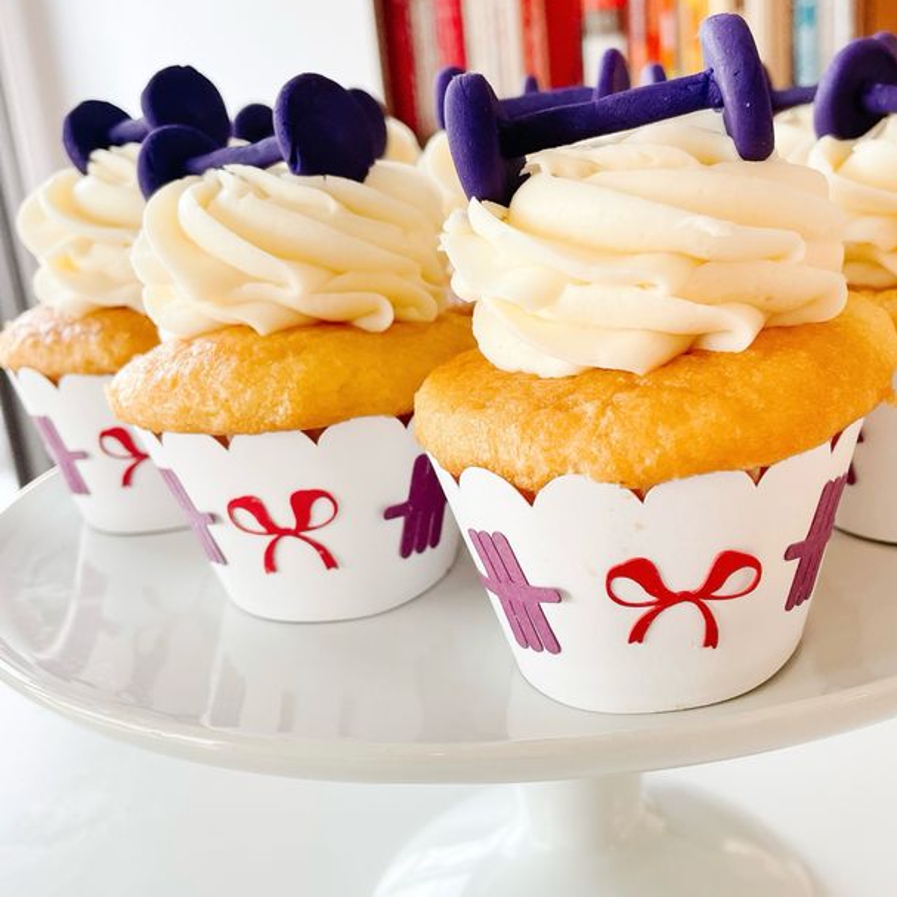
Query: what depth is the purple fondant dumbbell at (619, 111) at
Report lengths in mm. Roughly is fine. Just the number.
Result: 255
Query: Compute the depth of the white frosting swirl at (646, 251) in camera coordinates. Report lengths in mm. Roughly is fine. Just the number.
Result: 257
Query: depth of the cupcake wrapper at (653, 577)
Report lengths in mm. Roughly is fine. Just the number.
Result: 255
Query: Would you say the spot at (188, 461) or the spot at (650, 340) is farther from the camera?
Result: spot at (188, 461)
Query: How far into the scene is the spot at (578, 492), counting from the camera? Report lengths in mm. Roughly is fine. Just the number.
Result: 248
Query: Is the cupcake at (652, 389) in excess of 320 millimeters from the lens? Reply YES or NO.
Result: NO
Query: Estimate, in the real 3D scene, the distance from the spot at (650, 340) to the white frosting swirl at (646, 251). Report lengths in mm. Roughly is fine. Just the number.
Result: 14
